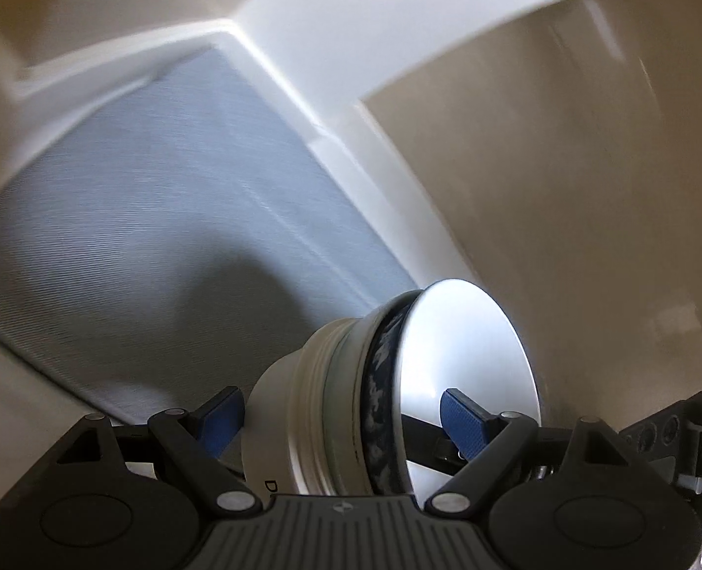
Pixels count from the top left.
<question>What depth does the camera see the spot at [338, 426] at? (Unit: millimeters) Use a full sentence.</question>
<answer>The z-distance from the camera to the spot at [338, 426] is 112 mm.</answer>
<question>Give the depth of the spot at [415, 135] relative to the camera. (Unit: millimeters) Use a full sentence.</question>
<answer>The distance from the camera to the spot at [415, 135] is 461 mm.</answer>
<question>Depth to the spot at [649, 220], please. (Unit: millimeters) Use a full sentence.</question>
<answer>The distance from the camera to the spot at [649, 220] is 441 mm.</answer>
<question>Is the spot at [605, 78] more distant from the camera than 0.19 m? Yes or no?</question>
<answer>yes</answer>
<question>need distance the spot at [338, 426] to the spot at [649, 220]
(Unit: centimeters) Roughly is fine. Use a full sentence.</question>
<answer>Measured point to point, the spot at [338, 426] and the spot at [649, 220] are 61 cm apart.</answer>
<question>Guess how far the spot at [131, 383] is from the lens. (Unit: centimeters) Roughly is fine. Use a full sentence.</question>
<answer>Seen from the camera, the spot at [131, 383] lies at a depth of 17 cm.</answer>
